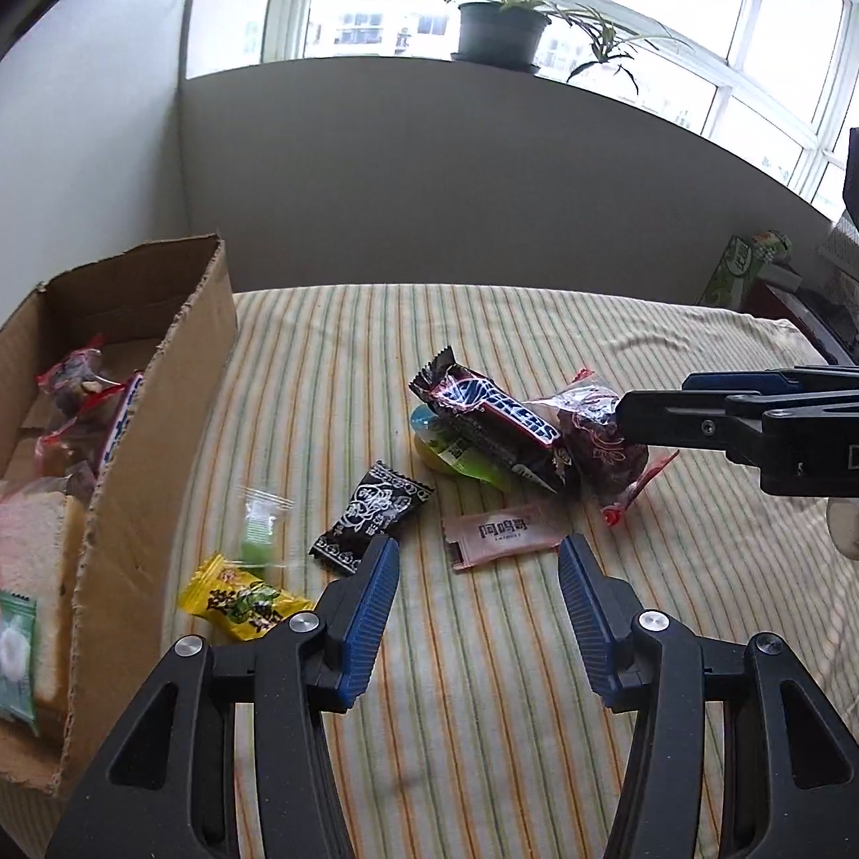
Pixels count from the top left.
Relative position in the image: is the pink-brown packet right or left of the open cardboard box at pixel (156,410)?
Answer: Right.
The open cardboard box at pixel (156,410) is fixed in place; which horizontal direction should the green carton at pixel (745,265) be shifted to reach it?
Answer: Left.
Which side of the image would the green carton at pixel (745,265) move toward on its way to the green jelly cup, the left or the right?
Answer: Left.
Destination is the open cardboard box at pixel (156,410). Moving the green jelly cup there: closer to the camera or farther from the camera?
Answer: Closer.
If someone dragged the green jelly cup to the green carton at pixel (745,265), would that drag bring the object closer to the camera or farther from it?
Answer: Farther.
